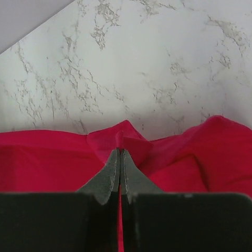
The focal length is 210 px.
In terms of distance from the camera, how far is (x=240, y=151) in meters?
0.255

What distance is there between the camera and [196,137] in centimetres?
27.5

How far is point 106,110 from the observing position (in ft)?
1.217

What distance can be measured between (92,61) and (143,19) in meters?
0.120

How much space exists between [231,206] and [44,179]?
1.492ft

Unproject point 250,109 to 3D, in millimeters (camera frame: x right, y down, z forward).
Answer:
(157, -21, 259)

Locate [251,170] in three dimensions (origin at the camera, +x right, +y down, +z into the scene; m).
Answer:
(0.151, 0.053, 0.246)

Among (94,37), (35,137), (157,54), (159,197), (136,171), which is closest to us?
(159,197)

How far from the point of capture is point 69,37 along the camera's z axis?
43.2cm

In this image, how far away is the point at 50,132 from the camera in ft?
1.346

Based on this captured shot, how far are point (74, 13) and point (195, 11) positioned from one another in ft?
0.837

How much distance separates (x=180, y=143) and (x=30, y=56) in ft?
1.390

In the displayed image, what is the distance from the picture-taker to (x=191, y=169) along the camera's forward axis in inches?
11.05

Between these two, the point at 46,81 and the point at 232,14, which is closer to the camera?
the point at 232,14

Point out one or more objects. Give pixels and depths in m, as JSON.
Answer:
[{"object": "cloth", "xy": [122, 138], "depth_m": 0.160}]

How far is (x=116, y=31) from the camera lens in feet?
1.216

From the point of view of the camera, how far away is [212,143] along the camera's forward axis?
0.272m

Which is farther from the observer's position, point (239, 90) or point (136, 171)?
point (239, 90)
